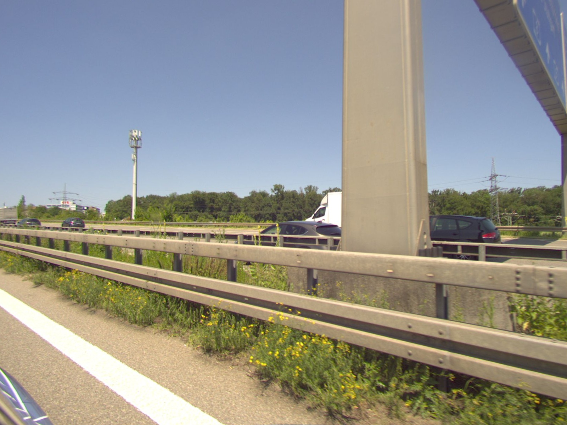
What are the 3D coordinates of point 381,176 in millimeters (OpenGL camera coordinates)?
(1238, 440, -4397)

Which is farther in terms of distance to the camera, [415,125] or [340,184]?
[340,184]

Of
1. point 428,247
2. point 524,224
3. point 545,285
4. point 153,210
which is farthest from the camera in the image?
point 153,210

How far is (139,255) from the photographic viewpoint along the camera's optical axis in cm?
951

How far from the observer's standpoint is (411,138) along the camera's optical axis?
13.7 ft

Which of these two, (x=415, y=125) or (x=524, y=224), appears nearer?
(x=415, y=125)

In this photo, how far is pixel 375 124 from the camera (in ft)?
14.7

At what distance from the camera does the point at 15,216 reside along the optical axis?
65.4 metres

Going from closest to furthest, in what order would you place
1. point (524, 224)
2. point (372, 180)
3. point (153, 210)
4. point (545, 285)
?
point (545, 285)
point (372, 180)
point (524, 224)
point (153, 210)

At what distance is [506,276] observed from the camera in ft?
7.61

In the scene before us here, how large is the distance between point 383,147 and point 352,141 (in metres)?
0.49

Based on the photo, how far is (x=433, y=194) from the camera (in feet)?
68.0

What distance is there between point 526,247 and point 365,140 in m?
2.70

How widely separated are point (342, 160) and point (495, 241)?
2.45 m

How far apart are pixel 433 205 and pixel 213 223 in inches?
1147

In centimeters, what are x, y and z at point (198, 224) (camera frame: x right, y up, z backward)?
(-1086, -148, -4581)

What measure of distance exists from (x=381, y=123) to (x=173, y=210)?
58.9 meters

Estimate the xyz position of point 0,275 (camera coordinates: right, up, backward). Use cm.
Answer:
(-725, -157, -928)

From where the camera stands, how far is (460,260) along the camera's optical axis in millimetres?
2515

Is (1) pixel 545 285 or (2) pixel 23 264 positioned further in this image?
(2) pixel 23 264

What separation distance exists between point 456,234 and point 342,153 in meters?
8.19

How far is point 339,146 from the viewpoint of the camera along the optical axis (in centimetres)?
489

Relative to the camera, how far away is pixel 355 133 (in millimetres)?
4710
